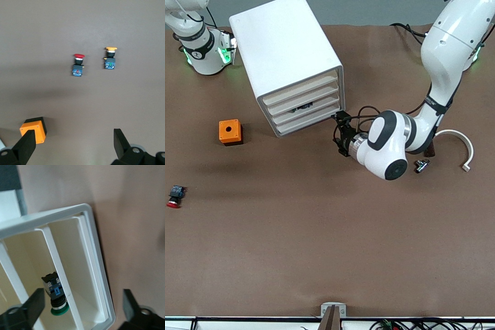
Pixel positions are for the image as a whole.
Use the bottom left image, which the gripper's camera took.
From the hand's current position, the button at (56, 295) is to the left.
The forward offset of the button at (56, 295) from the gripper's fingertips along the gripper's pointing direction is 0.093 m.
